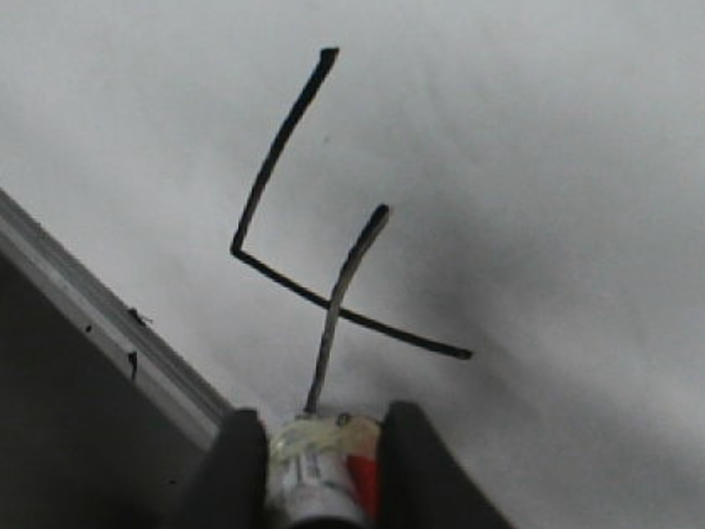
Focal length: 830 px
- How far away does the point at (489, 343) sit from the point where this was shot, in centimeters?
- roughly 18.5 cm
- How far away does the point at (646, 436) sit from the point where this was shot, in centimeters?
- roughly 17.2 cm
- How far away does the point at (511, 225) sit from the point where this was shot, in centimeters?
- roughly 17.2 cm
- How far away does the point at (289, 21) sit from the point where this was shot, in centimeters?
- roughly 18.5 cm
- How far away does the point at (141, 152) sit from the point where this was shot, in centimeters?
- roughly 22.6 cm
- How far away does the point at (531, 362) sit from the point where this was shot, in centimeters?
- roughly 18.1 cm
